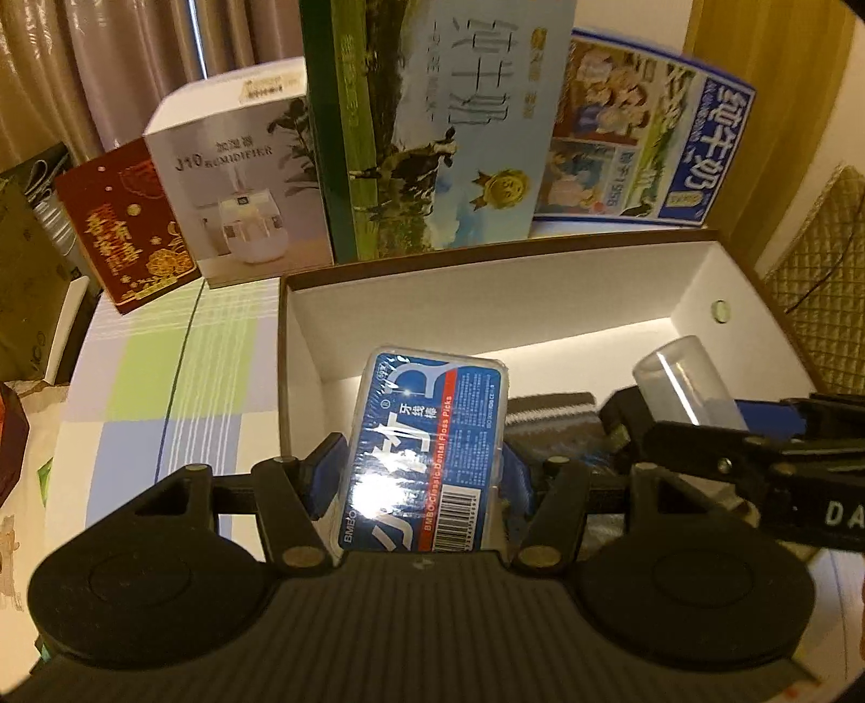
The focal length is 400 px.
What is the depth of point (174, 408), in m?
0.288
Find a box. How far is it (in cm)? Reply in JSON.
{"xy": [230, 143], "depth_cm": 25.2}
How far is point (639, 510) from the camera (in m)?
0.070
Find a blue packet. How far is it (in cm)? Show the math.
Pixel: (427, 430)
Edge pixels: (351, 447), (499, 463)
Span in the image = √((499 − 351)² + (463 − 447)²) = 149 px
Real span ≈ 5.1 cm
Depth = focal length × real span / span in the image = 400 × 5.1 / 149 = 13.7 cm
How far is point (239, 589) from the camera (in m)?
0.049
